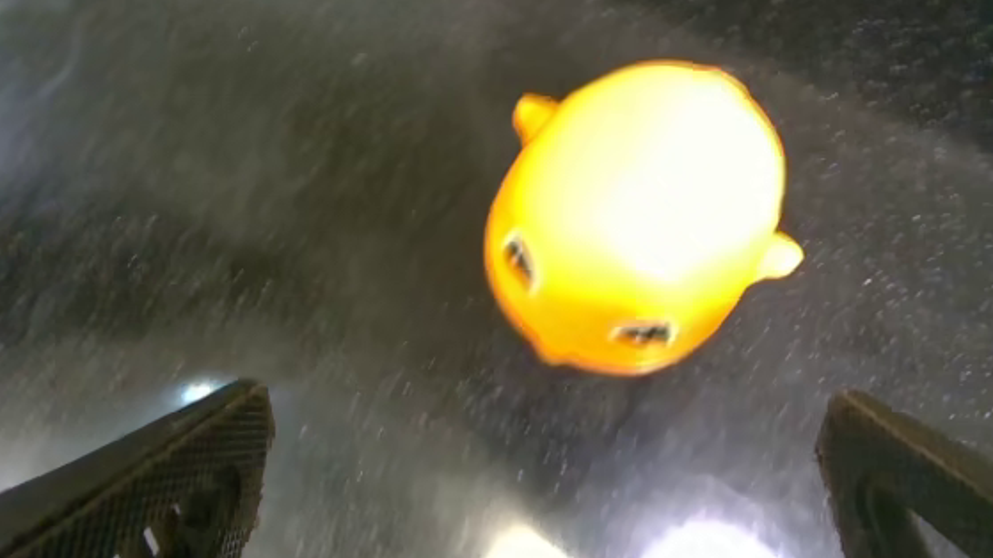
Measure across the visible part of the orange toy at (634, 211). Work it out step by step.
True size ≈ 6.3 cm
Edge pixels: (596, 79), (678, 361)
Size in the image = √((678 - 596)² + (361 - 79)²) = 294 px
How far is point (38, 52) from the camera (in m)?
0.288
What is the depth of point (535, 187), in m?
0.118
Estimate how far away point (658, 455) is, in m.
0.226
